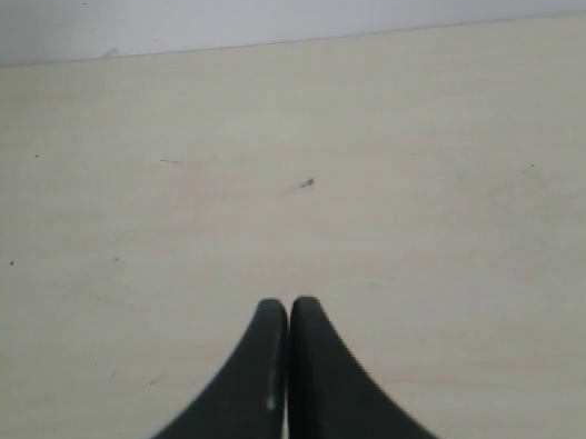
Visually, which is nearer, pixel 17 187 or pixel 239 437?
pixel 239 437

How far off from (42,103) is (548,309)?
518 millimetres

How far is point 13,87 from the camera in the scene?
62.0 cm

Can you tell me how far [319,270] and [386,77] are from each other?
278 millimetres

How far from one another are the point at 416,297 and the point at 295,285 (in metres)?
0.075

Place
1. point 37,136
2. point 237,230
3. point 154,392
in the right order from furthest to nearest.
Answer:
point 37,136 > point 237,230 > point 154,392

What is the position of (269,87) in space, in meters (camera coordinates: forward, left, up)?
(0.562, 0.024, 0.137)

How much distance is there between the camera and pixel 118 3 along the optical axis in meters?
0.615

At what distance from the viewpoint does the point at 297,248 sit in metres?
0.375

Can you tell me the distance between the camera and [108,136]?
515 millimetres

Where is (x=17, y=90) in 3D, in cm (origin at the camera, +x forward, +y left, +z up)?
(61.1, 30.8, 14.4)

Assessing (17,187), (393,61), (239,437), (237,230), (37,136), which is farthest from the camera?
(393,61)

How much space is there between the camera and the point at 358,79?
0.557 m

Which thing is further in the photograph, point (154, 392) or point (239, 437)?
point (154, 392)

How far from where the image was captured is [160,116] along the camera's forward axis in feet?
1.757

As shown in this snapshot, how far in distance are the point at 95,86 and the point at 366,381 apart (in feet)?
1.944

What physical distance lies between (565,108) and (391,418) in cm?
48.1

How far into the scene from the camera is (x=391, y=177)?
16.81 inches

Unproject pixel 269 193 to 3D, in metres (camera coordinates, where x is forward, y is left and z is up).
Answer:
(0.425, 0.018, 0.020)

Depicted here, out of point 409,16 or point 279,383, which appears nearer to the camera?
point 279,383

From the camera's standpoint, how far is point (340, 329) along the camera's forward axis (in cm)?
32.2

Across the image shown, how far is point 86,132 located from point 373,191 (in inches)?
11.35

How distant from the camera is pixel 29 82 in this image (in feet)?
2.046
